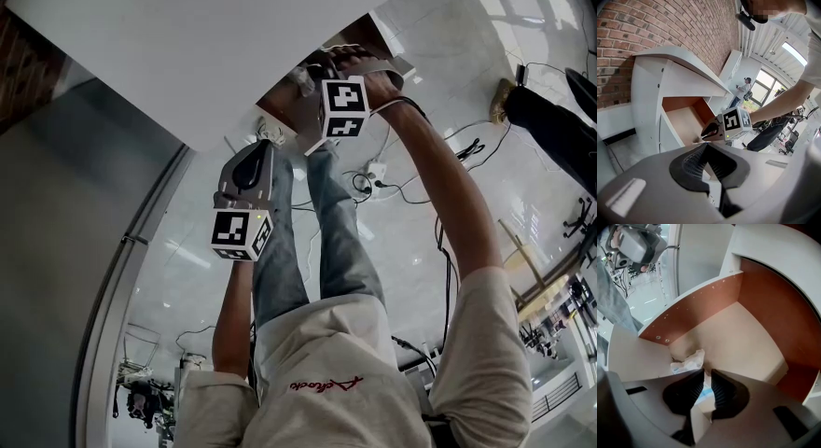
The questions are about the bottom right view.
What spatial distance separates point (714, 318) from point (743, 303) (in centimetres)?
10.1

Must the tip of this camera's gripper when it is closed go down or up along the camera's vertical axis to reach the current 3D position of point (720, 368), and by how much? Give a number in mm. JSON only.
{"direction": "down", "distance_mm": 27}

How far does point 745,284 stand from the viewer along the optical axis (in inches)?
5.19

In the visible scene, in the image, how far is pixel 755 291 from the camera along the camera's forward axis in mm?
121

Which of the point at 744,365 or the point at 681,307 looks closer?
the point at 681,307

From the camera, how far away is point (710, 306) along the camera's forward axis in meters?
0.158

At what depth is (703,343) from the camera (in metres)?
0.176

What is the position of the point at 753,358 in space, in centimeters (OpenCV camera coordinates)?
(11.0, 5.7, 14.4)

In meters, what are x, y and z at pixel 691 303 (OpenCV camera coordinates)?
(-0.035, -0.066, 0.123)

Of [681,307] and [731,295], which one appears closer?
[681,307]

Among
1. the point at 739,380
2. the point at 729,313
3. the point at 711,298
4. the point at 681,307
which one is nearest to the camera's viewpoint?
the point at 739,380

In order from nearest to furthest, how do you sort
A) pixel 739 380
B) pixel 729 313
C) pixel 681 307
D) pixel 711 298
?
1. pixel 739 380
2. pixel 681 307
3. pixel 711 298
4. pixel 729 313

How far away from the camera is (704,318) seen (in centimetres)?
18.4

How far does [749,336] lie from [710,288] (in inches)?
5.85

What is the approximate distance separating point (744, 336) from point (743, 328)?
24 mm

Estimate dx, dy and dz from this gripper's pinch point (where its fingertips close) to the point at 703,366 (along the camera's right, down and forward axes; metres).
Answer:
(-0.004, 0.025, 0.055)

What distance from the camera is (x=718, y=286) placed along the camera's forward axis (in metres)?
0.119

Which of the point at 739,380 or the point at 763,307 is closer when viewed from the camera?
the point at 739,380

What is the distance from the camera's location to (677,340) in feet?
0.626

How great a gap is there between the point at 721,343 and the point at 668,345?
0.164 metres

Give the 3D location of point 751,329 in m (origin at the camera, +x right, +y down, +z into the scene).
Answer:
(0.116, -0.017, 0.162)

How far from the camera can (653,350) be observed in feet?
0.421

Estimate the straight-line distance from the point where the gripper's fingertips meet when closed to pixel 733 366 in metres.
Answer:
0.085

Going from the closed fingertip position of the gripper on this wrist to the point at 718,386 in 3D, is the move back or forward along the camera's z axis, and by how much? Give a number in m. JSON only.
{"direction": "back", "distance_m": 0.021}

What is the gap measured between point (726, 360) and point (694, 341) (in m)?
0.100

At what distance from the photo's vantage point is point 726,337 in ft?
0.559
